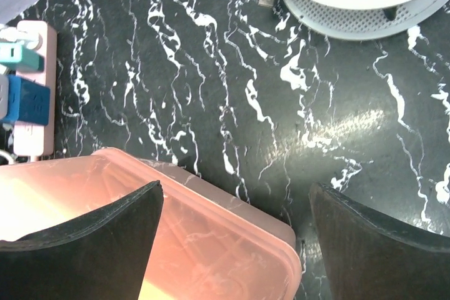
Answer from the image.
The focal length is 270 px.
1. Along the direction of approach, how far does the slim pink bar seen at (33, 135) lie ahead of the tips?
Still 19.8 cm.
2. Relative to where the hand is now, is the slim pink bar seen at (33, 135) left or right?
Pretty sure it's left.
